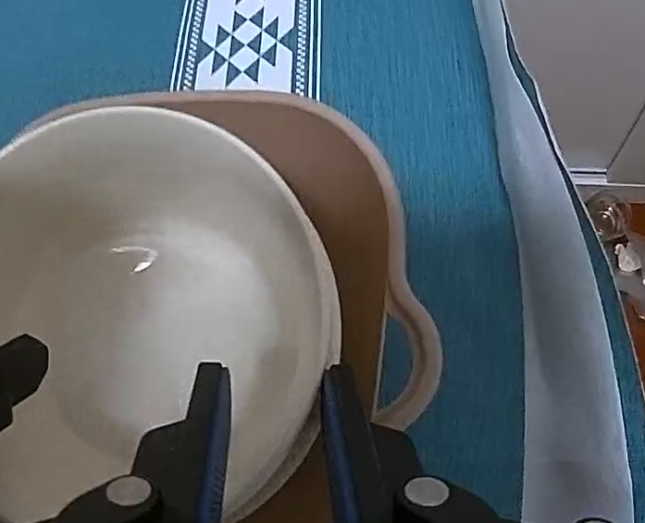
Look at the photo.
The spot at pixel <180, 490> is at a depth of 8cm.
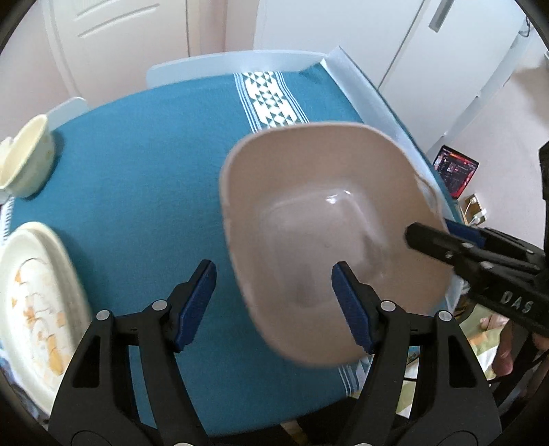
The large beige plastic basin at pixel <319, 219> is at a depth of 18cm.
